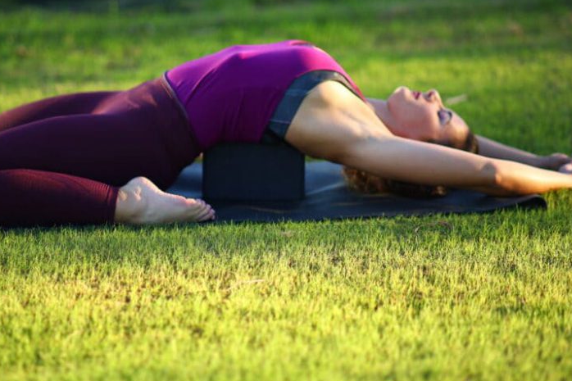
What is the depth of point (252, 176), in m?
7.402
